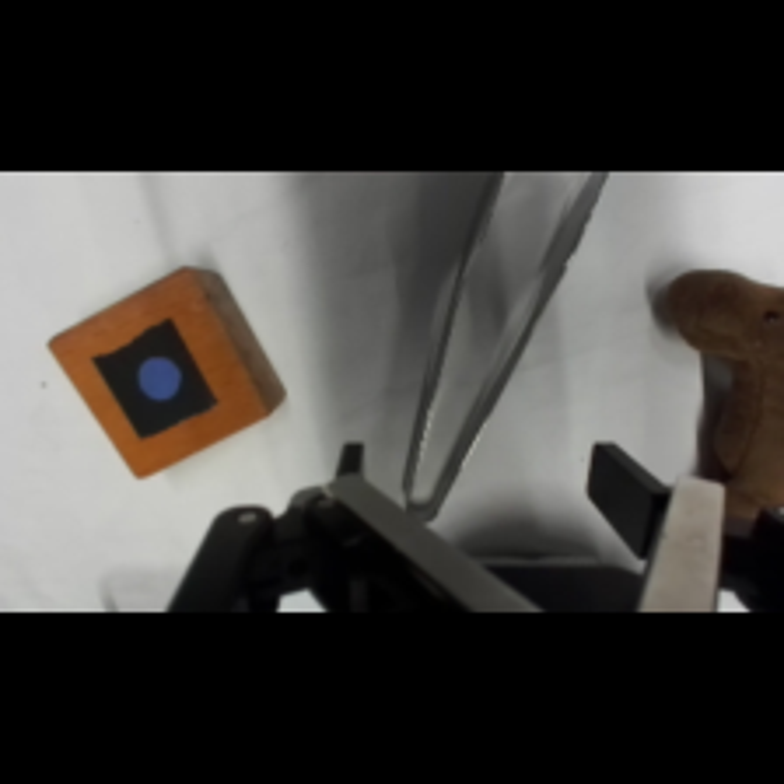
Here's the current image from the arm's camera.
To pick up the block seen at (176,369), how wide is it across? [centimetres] 9.5 centimetres
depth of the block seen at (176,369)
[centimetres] 23.1 centimetres
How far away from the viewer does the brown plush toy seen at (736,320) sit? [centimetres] 22.3 centimetres
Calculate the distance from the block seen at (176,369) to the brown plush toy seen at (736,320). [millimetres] 300 millimetres
